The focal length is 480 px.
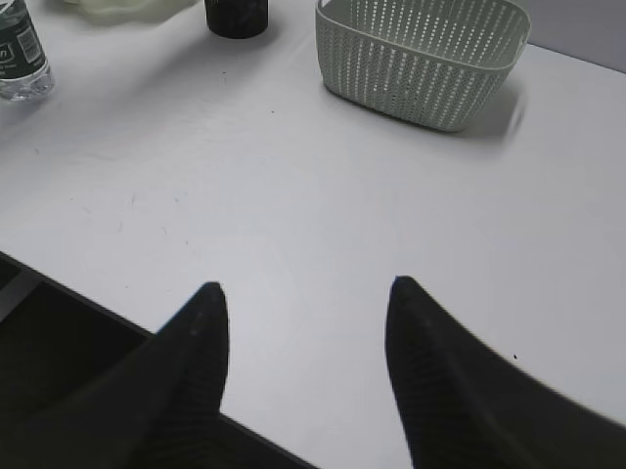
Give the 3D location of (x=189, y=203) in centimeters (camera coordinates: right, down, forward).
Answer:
(-11.3, -1.1, 43.0)

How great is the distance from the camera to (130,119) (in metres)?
0.493

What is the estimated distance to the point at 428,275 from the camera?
1.307ft

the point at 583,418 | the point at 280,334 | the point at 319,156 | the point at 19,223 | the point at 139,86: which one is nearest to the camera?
the point at 583,418

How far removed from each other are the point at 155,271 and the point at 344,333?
159mm

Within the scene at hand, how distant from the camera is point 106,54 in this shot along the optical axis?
558mm

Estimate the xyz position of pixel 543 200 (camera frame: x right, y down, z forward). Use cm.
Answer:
(21.7, -1.5, 46.0)

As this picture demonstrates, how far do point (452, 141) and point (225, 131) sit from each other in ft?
0.776

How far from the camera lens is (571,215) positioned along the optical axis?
0.449 meters

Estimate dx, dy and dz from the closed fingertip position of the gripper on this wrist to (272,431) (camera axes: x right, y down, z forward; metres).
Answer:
(-0.027, 0.116, 0.197)

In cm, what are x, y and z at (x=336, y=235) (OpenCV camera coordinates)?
(1.9, 1.7, 41.8)

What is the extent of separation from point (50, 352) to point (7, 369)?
94mm

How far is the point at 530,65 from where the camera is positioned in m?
0.599

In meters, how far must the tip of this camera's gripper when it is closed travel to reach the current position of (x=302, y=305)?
0.257

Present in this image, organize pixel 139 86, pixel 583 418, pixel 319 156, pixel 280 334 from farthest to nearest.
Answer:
pixel 139 86
pixel 319 156
pixel 280 334
pixel 583 418

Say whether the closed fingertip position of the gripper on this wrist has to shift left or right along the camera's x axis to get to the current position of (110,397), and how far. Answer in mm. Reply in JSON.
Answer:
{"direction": "left", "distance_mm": 29}

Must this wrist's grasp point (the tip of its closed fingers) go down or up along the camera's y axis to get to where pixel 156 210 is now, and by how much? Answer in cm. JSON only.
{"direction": "up", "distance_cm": 3.1}

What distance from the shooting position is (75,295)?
37.2 centimetres

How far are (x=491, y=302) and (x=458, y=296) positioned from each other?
2.6cm

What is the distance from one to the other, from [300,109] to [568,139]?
0.947 ft

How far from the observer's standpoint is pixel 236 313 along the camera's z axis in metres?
0.367

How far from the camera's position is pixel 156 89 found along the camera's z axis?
52.6cm

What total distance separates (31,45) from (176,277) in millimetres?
285

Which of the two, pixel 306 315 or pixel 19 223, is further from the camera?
pixel 19 223

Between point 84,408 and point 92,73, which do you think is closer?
point 84,408

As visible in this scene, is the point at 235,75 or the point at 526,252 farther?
the point at 235,75

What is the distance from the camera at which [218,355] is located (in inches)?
4.16
